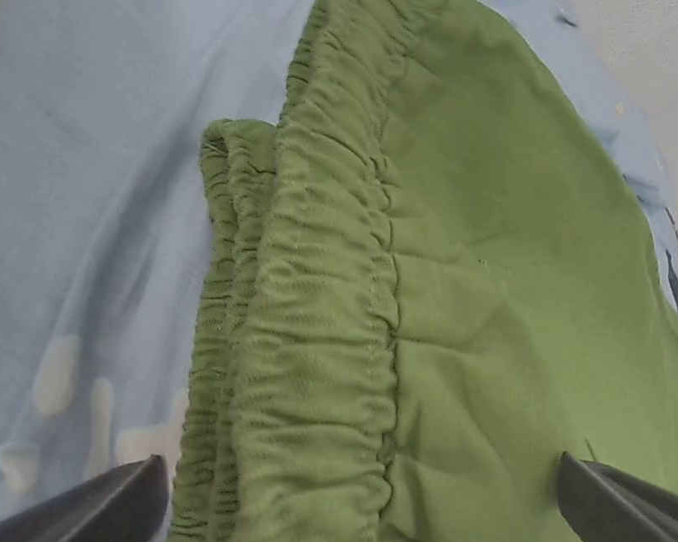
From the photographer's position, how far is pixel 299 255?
0.077 metres

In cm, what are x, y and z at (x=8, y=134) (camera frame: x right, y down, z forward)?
(-7.2, -2.9, 7.8)

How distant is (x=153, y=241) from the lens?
9.5cm

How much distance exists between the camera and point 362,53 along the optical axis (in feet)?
0.328

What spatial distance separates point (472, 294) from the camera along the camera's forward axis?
9.9 cm

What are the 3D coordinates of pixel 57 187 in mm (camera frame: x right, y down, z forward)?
(-60, -17, 82)

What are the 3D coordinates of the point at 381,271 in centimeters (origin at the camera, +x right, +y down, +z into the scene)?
(0.9, 0.0, 8.6)

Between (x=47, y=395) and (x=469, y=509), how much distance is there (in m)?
0.083

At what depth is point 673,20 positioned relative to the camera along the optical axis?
122.1 centimetres

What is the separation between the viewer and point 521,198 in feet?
0.522

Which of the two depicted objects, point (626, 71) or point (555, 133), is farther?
point (626, 71)

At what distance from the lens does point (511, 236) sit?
166mm

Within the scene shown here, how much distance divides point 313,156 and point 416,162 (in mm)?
62

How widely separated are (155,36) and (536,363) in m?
0.146

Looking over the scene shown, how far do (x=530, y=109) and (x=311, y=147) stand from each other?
0.318 feet

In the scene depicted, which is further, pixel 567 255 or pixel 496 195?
pixel 567 255

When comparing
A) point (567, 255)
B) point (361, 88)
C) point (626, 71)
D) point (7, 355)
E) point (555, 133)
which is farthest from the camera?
point (626, 71)

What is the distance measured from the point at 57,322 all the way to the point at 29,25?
0.267 ft

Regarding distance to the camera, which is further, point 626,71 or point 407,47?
point 626,71

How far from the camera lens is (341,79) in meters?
0.095

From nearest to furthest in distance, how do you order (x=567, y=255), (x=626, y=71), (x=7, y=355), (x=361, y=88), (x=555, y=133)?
1. (x=7, y=355)
2. (x=361, y=88)
3. (x=555, y=133)
4. (x=567, y=255)
5. (x=626, y=71)

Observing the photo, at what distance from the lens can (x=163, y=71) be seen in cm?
11.6

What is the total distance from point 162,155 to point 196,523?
0.085 m
